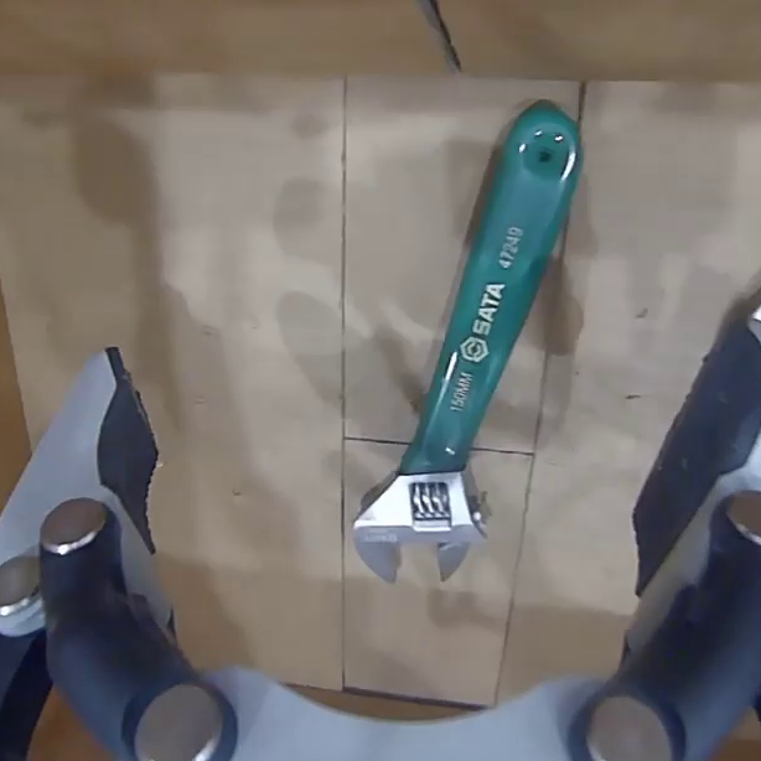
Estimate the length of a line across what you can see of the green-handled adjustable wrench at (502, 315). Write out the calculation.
Real size ≈ 12.3 cm
Opposite edges: (413, 542), (577, 127)
Size in the image = √((577 - 413)² + (542 - 127)²) = 446 px
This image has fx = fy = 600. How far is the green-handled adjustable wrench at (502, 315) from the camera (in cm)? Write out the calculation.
Depth = focal length · real size / size in the image = 600 · 12.3 / 446 = 16.5 cm
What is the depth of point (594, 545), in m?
0.191
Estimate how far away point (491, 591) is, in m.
0.202
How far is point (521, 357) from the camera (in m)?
0.174
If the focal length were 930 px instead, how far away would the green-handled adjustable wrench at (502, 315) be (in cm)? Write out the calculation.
Depth = focal length · real size / size in the image = 930 · 12.3 / 446 = 25.6 cm
